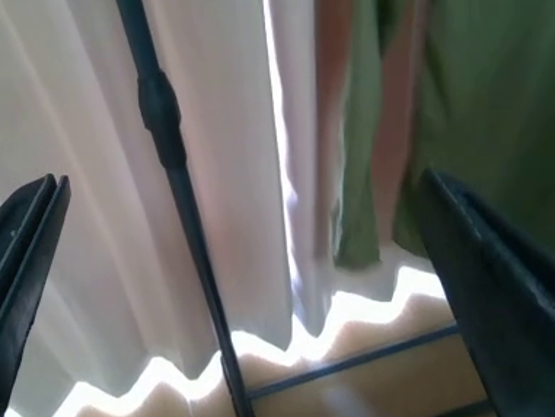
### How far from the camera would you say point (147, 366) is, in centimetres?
107.8 centimetres

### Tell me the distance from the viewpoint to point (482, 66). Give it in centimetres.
49.5 centimetres

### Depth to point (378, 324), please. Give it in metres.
1.145 metres

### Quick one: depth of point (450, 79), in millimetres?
519 millimetres

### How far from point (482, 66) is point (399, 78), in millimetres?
77 millimetres

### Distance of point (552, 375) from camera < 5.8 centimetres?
no

